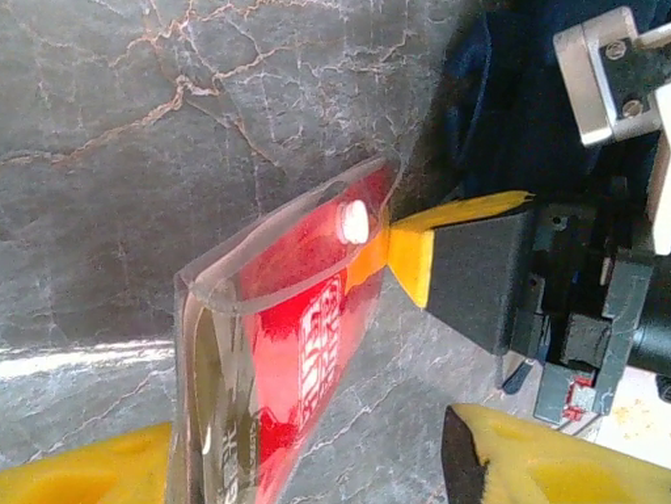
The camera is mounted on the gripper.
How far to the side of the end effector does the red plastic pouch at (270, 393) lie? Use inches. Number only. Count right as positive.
-0.4

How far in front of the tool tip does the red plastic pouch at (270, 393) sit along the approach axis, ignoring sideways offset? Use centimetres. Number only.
1.4

